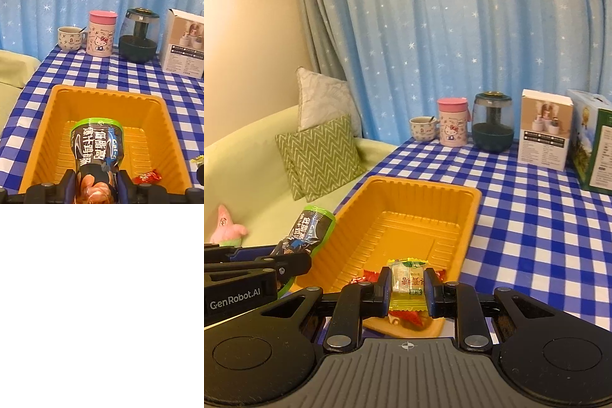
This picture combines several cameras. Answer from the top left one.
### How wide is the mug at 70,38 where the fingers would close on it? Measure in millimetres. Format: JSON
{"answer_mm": 82}

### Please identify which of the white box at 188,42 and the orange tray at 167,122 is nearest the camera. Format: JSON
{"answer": "orange tray"}

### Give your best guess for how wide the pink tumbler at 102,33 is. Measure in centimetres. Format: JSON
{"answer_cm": 8.8}

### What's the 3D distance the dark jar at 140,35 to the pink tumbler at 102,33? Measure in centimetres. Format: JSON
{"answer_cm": 12.4}

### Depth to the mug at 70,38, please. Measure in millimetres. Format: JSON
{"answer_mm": 691}

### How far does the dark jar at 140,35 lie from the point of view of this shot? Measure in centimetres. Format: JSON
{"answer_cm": 68.0}

